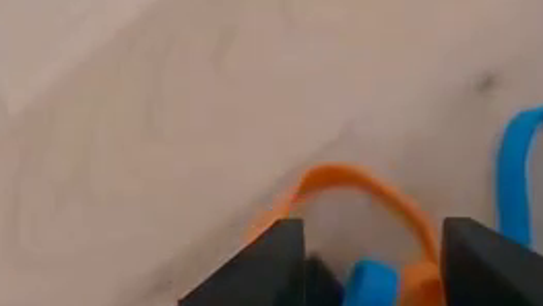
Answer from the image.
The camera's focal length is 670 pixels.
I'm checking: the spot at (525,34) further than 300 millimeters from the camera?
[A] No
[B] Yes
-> A
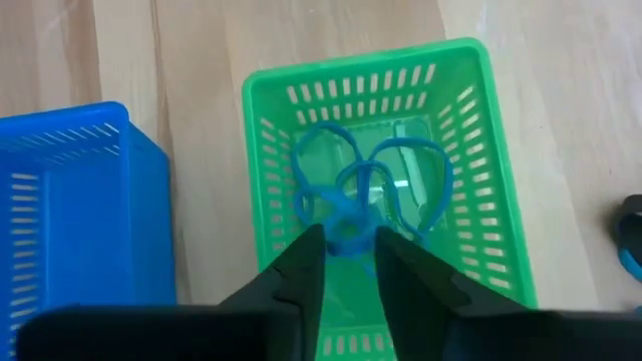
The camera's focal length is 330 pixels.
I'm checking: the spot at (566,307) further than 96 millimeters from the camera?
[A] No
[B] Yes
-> B
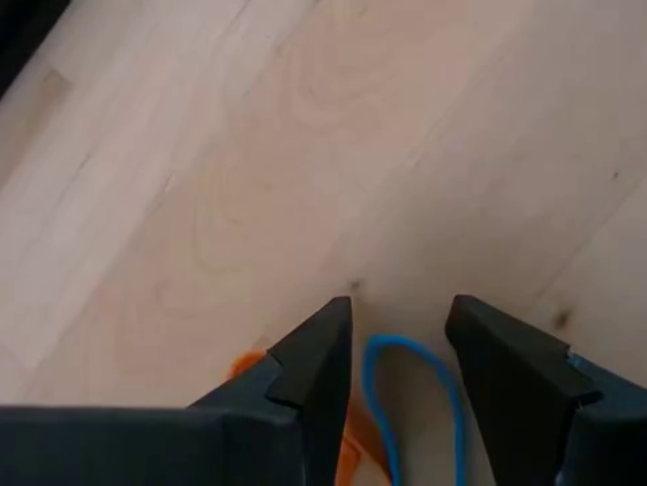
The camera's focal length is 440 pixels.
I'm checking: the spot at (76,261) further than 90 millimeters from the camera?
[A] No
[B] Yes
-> B
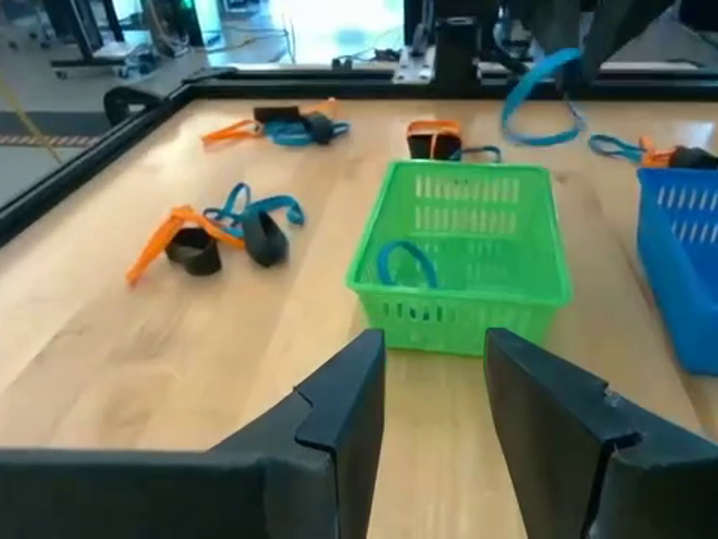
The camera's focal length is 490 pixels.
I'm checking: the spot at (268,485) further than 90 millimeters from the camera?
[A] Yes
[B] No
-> B
